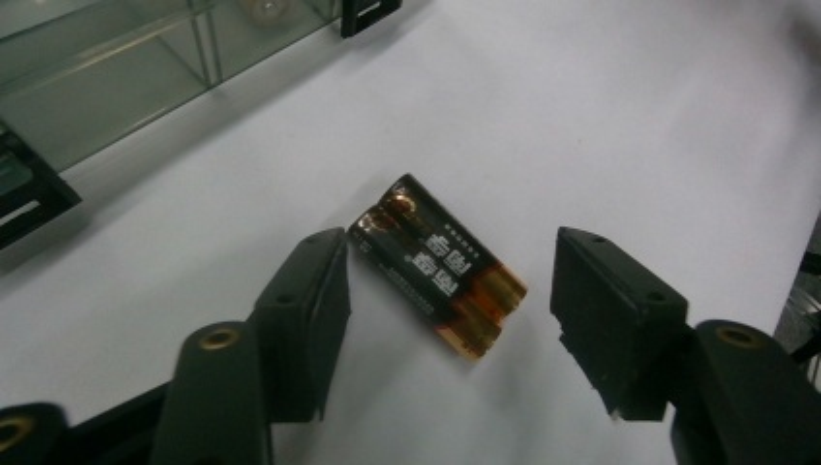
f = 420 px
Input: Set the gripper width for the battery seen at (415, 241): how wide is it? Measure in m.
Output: My estimate is 0.026 metres.
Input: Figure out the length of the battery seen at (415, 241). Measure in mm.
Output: Estimated 48 millimetres.
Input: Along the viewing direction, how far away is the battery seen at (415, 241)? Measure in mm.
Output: Roughly 116 millimetres.
